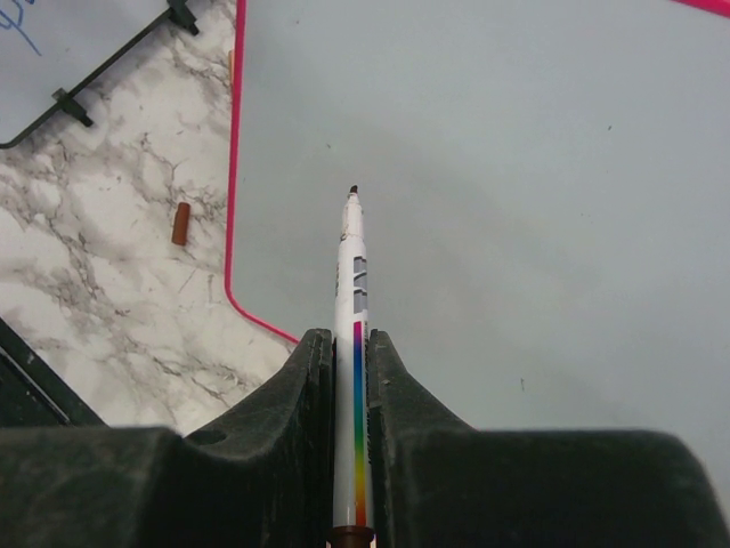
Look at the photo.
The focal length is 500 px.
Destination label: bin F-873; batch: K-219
Report the depth value at the surface at (664, 54). Round it. 20 centimetres.
Tell me how far into the scene the marker at (354, 274) sits, measured from the camera. Round it. 16 centimetres.
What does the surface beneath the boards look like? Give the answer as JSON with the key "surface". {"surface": "white marble pattern with grey veins"}
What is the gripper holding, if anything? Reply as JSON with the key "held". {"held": "marker"}
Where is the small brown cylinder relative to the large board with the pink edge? The small brown cylinder is to the left of the large pink-edged board.
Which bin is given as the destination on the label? The destination is bin F-873.
